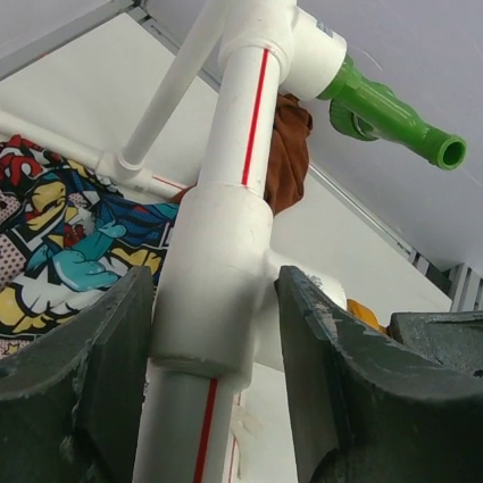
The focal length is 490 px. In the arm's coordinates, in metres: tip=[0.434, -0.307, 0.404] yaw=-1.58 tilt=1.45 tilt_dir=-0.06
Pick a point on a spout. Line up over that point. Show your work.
Spout: at (372, 116)
Spot straight below the gripper: (213, 273)
Gap right in the picture ≈ 0.106 m
Gap up in the picture ≈ 0.125 m
Picture right, in the arm's axes = (cos(yaw), sin(yaw)) = (cos(-1.58), sin(-1.58)) = (-0.009, -1.000)
Picture up, in the arm's axes = (-sin(yaw), cos(yaw)) = (1.000, -0.009)
Move = gap right * picture right + gap up * picture up = 0.106 * (-0.009, -1.000) + 0.125 * (1.000, -0.009) = (0.124, -0.107) m
Target = tip + move = (0.434, -0.307) + (0.124, -0.107) = (0.558, -0.414) m
Distance to move = sqrt(0.124^2 + (-0.107)^2) = 0.164 m
Lined up before moving (within 0.02 m)? 0.164 >= 0.02, so no
